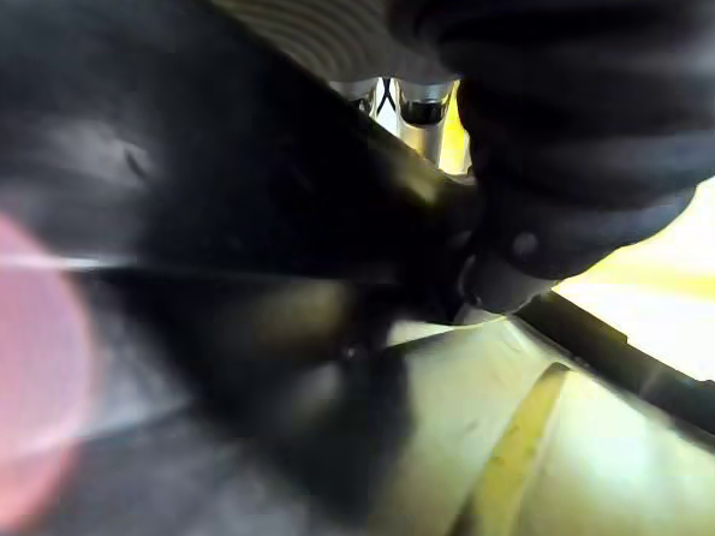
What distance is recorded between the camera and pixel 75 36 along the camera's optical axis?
5.0cm

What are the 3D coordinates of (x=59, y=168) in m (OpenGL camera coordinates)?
(-0.039, 0.013, -0.052)

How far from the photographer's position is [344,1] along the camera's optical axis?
65 millimetres

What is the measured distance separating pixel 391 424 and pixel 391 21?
78 mm

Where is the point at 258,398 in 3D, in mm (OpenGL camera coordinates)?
(-18, -24, -68)

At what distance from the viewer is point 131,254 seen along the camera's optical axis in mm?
59

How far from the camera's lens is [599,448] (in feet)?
0.37

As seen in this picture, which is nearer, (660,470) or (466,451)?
(466,451)

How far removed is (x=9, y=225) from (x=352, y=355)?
63 millimetres

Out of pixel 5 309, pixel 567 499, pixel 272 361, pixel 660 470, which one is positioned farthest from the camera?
pixel 660 470

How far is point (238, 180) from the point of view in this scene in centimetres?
6.9

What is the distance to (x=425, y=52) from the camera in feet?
0.22

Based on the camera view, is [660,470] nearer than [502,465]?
No

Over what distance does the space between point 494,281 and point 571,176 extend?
39 millimetres

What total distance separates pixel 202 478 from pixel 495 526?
62 millimetres

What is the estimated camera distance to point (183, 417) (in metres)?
0.06

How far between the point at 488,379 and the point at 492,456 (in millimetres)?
27

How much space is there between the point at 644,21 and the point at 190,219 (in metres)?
0.07

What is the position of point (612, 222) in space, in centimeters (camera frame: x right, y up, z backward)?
(4.5, 0.8, -6.6)

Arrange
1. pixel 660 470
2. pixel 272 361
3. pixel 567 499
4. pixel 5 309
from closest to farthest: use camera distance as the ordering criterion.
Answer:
pixel 5 309 → pixel 272 361 → pixel 567 499 → pixel 660 470

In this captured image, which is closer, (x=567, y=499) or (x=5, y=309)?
(x=5, y=309)

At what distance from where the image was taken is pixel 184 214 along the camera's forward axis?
64 mm

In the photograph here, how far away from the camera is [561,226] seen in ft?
0.23
